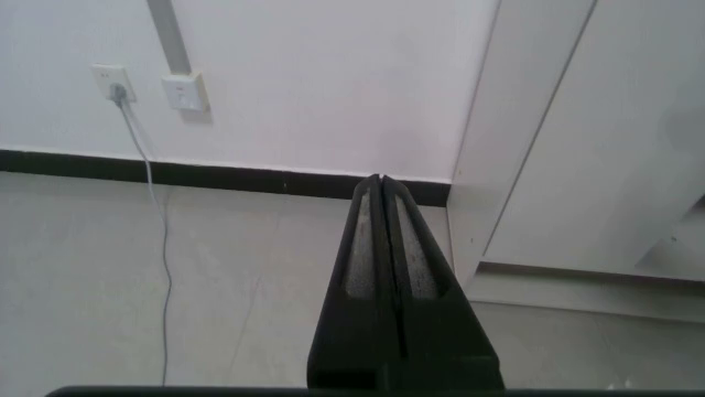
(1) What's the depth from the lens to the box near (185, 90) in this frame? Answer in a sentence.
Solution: The distance from the camera to the box near (185, 90) is 0.631 metres.
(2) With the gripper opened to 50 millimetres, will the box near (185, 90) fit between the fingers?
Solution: no
